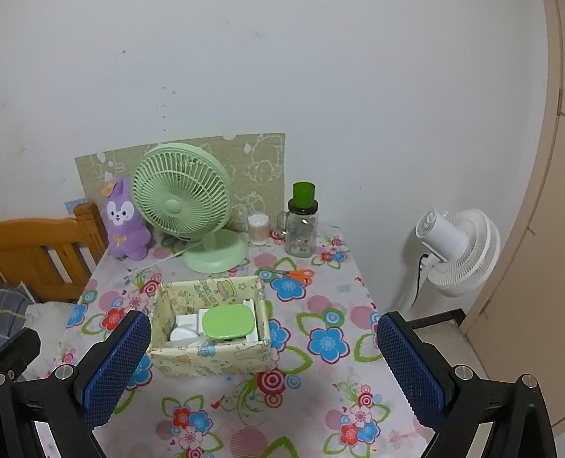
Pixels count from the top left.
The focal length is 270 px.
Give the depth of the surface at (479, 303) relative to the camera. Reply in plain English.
The surface at (479, 303) is at a depth of 1.113 m.
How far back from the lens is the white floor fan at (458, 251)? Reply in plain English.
The white floor fan at (458, 251) is at a depth of 0.694 m.
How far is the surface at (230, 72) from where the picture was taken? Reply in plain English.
Judging by eye, the surface at (230, 72) is 0.557 m from the camera.
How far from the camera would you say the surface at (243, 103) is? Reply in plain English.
The surface at (243, 103) appears at a camera distance of 0.604 m.
